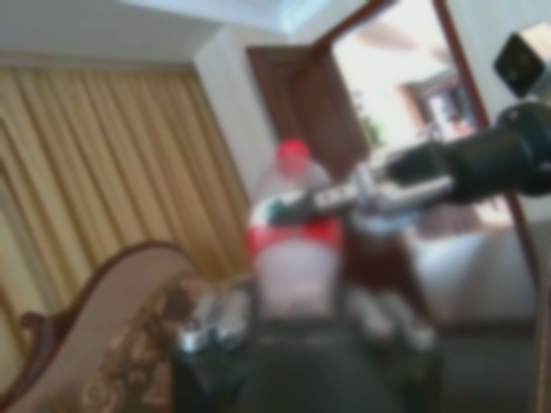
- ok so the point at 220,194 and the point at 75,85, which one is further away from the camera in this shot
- the point at 220,194
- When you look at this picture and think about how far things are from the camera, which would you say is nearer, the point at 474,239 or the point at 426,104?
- the point at 474,239
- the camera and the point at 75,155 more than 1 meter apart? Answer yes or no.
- yes
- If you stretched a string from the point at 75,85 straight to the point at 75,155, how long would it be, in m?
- 0.51 meters
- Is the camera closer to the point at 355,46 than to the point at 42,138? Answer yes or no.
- no
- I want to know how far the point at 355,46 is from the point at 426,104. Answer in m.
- 0.74 meters
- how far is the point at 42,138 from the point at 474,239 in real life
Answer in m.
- 2.35 meters
